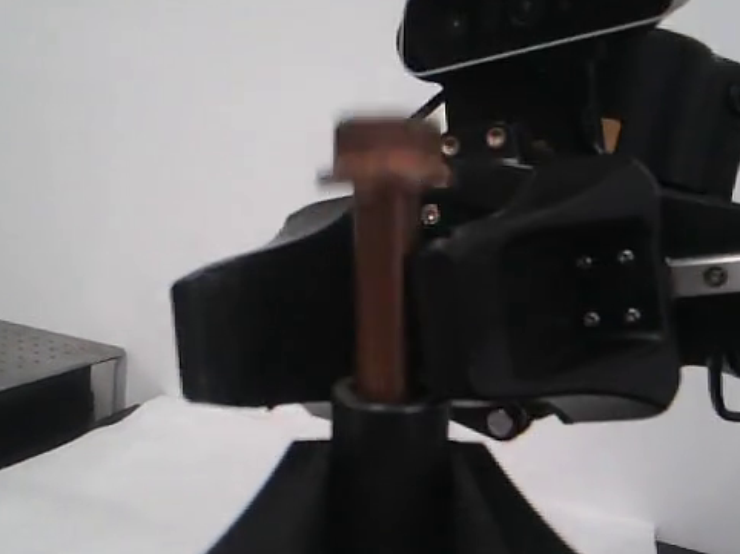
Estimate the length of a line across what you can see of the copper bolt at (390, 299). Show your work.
True size ≈ 3.8 cm
Opposite edges: (390, 117), (390, 402)
Size in pixels = 402 - 117 = 285 px
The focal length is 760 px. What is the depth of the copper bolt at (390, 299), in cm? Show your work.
Depth = focal length * true size / size in pixels = 760 * 3.8 / 285 = 10.1 cm
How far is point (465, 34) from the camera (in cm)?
18.9
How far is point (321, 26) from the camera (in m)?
0.737
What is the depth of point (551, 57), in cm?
18.7
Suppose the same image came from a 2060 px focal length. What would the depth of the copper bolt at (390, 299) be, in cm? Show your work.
Depth = focal length * true size / size in pixels = 2060 * 3.8 / 285 = 27.5 cm
